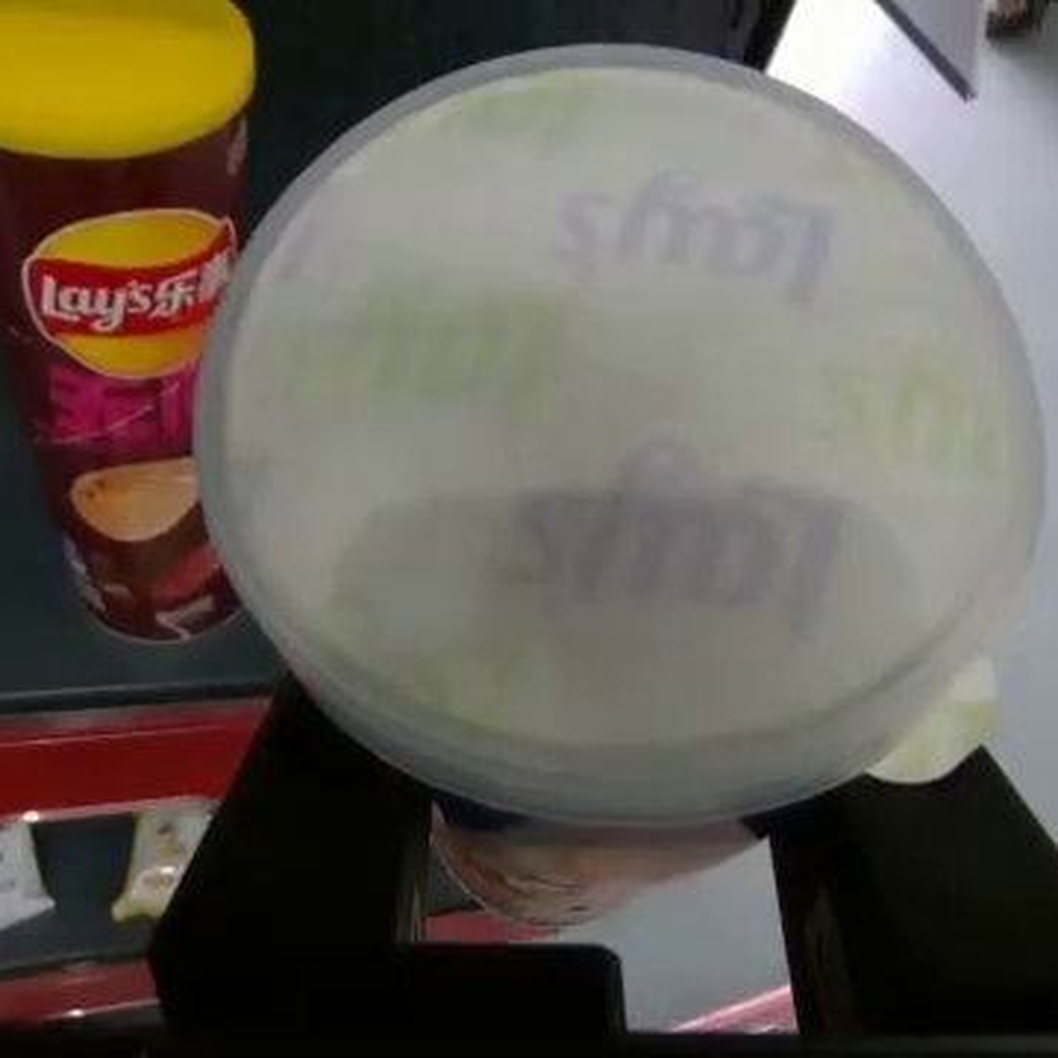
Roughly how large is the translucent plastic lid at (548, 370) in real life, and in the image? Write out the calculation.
True size ≈ 6.6 cm
Edges: (330, 152), (906, 728)
Size in the image = sqrt((906 - 330)^2 + (728 - 152)^2) = 815 px
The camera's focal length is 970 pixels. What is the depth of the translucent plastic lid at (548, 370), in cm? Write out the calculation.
Distance from the camera = focal length * true size / size in the image = 970 * 6.6 / 815 = 7.9 cm
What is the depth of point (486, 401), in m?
0.073
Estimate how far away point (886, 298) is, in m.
0.077
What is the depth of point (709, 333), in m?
0.075
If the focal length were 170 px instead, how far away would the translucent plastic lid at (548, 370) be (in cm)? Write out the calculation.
Distance from the camera = focal length * true size / size in the image = 170 * 6.6 / 815 = 1.4 cm
